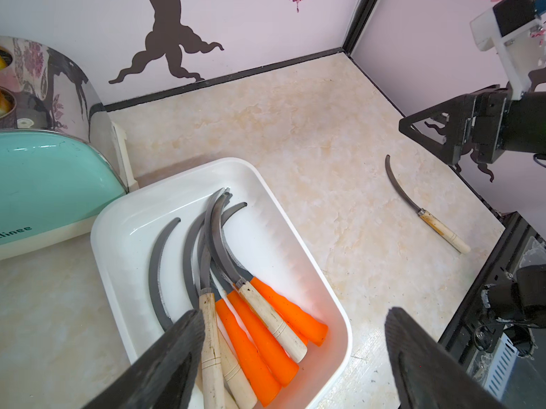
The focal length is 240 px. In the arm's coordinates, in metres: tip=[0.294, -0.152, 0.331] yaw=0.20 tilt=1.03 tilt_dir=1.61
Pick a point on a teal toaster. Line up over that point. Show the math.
Teal toaster: at (25, 185)
Spot straight below the gripper: (240, 335)
Offset right in the picture ~ -0.248 m
Offset up in the picture ~ 0.126 m
Picture right, in the arm's axes = (cos(yaw), sin(yaw)) = (cos(0.20), sin(0.20)) = (0.980, 0.199)
Picture up, in the arm's axes = (-sin(yaw), cos(yaw)) = (-0.199, 0.980)
Move = offset right * picture right + offset up * picture up = -0.248 * (0.980, 0.199) + 0.126 * (-0.199, 0.980) = (-0.268, 0.074) m
New position = tip + move = (0.294, -0.152) + (-0.268, 0.074) = (0.026, -0.078) m
Distance to move = sqrt((-0.268)**2 + 0.074**2) = 0.278 m
Lined up before the move (within 0.02 m)? 0.278 >= 0.02, so no
